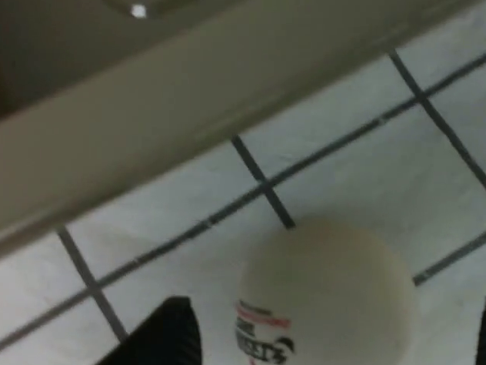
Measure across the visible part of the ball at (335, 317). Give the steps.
True size ≈ 3.8 cm
Edge pixels: (240, 296), (413, 334)
Size in the image = sqrt((413 - 240)^2 + (334 - 296)^2) = 177 px
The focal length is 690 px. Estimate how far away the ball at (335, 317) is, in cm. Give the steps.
Depth = focal length * true size / size in the image = 690 * 3.8 / 177 = 14.8 cm
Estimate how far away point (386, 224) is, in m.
0.175
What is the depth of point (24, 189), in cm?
8.5
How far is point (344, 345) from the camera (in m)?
0.137
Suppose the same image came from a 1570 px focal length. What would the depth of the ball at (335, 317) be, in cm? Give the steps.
Depth = focal length * true size / size in the image = 1570 * 3.8 / 177 = 33.7 cm
